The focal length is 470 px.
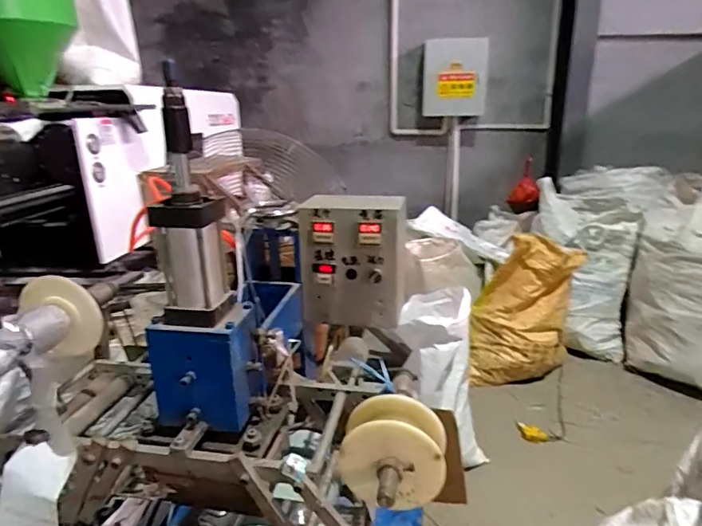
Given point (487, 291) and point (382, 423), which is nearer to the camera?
point (382, 423)

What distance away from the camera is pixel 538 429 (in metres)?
2.402

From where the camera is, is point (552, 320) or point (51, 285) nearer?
point (51, 285)

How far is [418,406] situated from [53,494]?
19.41 inches

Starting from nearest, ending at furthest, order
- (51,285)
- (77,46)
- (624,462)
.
(51,285)
(77,46)
(624,462)

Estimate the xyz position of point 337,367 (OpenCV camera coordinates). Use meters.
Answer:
(-0.024, 0.188, 0.853)

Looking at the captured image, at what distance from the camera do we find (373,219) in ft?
2.887

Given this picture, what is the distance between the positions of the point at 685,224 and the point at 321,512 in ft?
8.476

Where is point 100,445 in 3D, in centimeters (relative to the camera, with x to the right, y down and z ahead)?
(-34.6, 25.1, 65.2)

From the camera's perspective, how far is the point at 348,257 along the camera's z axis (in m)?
0.918

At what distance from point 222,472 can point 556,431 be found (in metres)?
2.216

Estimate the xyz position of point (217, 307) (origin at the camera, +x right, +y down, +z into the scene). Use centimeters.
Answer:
(-18.3, 6.1, 64.9)

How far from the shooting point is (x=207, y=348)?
63.7 cm

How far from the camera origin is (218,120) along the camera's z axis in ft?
8.996

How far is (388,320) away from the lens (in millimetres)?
968

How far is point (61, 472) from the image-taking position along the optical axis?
62.7 centimetres

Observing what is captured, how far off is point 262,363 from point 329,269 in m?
0.280

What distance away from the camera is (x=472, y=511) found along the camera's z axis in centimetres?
212.6

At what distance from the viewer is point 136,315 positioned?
1.902 meters

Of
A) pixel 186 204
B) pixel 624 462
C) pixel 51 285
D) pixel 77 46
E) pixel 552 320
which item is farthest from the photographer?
pixel 552 320

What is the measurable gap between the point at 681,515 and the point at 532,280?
173.0 centimetres

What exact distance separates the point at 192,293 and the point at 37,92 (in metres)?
1.647

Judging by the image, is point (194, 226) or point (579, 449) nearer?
point (194, 226)
